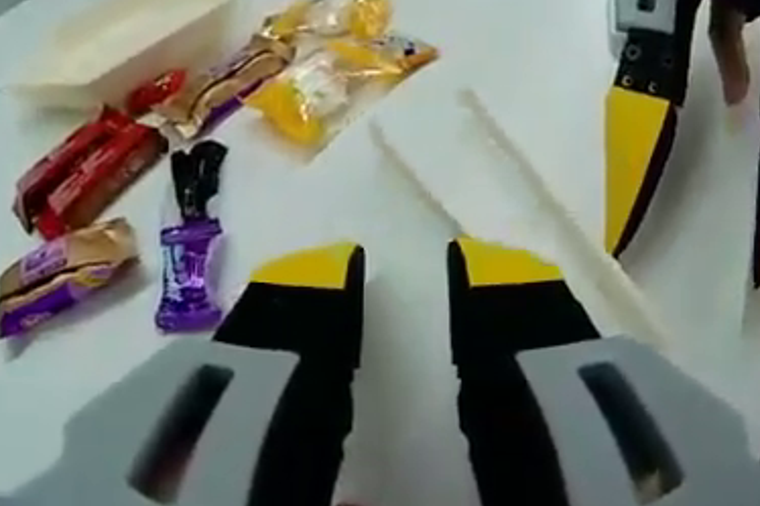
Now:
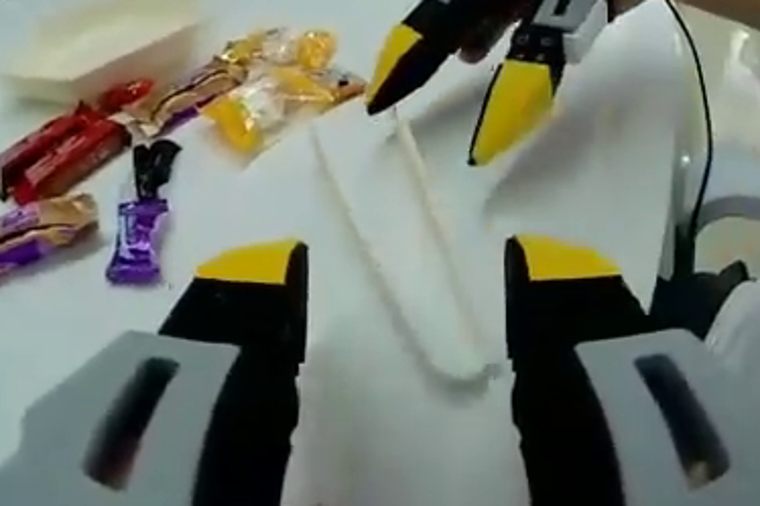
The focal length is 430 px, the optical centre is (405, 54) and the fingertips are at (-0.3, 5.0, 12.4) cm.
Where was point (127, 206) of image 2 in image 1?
[170, 232]
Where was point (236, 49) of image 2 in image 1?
[277, 25]
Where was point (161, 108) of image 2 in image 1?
[198, 103]
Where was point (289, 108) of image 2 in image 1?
[352, 87]
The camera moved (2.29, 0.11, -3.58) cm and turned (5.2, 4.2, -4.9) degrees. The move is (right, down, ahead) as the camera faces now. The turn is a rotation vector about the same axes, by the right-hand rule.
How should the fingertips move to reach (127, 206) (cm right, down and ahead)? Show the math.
In image 1: (170, 232)
Lens distortion: too large to triangulate
Depth: about 15.9 cm
Right of the camera: about -12.9 cm
Down from the camera: about 7.0 cm
Offset = (right, down, depth) - fingertips = (-12.9, 7.0, 15.9) - (-0.3, 5.0, 12.4) = (-12.6, 2.0, 3.5) cm
Would closing now pinch that exact spot? no
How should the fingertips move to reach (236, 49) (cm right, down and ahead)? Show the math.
In image 1: (277, 25)
Lens distortion: small
Corrected for the turn = (277, 25) rotated by (-5.2, -4.2, 4.9) degrees = (244, 51)
Disparity in x = 244 - 236 = 8 px, too small to triangulate
Depth: about 30.7 cm
Right of the camera: about -12.7 cm
Down from the camera: about -0.3 cm
Offset = (right, down, depth) - fingertips = (-12.7, -0.3, 30.7) - (-0.3, 5.0, 12.4) = (-12.4, -5.3, 18.3) cm
Would closing now pinch that exact spot? no
